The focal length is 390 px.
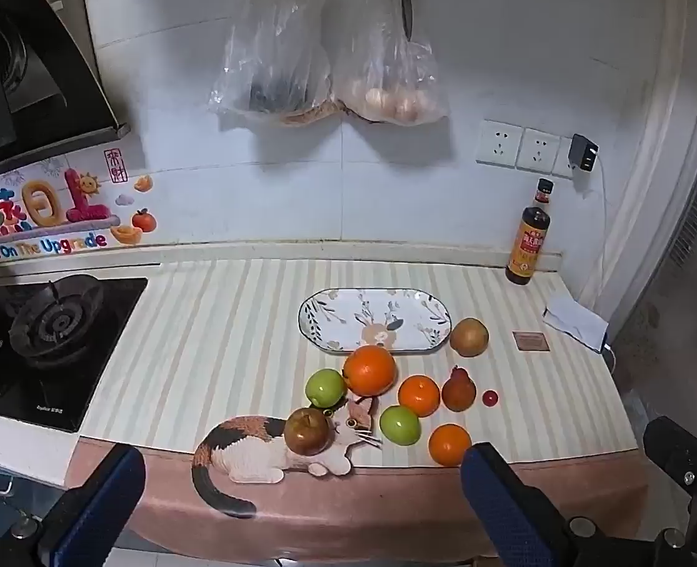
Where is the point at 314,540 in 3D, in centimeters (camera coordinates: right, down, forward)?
(-4.0, 36.4, 45.9)

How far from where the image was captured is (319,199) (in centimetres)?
78.0

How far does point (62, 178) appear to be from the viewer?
680mm

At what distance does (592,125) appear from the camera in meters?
0.642

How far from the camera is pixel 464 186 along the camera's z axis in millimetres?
758

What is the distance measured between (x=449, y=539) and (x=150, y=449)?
0.480 metres

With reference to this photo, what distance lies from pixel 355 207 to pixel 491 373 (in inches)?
16.70

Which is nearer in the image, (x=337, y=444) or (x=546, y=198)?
(x=337, y=444)

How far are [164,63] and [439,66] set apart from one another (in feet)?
1.603

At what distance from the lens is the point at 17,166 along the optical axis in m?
0.544

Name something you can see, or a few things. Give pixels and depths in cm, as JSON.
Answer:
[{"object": "striped cloth", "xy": [206, 347], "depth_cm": 65.7}, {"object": "fruits", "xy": [399, 427], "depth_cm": 50.9}]

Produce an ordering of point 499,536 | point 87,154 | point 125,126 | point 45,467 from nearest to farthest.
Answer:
point 499,536
point 45,467
point 125,126
point 87,154

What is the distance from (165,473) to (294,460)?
0.195m

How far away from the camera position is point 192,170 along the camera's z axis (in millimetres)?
717

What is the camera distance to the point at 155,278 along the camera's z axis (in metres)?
0.802

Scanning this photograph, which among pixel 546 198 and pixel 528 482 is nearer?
pixel 528 482

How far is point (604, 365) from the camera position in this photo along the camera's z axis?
65.8 cm

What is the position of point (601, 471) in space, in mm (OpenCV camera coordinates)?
(435, 289, 482)
